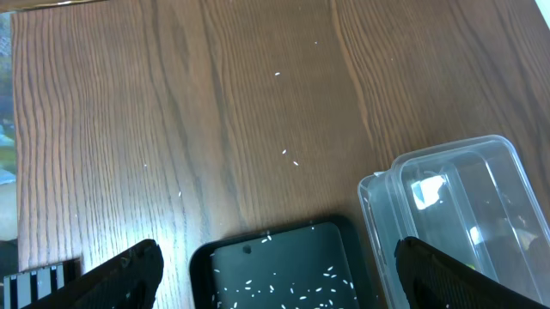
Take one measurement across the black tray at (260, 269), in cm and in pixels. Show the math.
Real size: about 20.6 cm
Edge pixels: (190, 262), (364, 262)
Size in the image = 364 - 190 = 174 px
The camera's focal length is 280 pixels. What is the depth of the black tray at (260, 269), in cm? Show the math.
Depth = focal length * real size / size in the image = 280 * 20.6 / 174 = 33.1 cm
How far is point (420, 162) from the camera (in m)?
0.260
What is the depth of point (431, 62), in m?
0.408
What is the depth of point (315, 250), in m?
0.336
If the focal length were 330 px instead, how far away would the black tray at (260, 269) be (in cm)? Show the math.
Depth = focal length * real size / size in the image = 330 * 20.6 / 174 = 39.1 cm
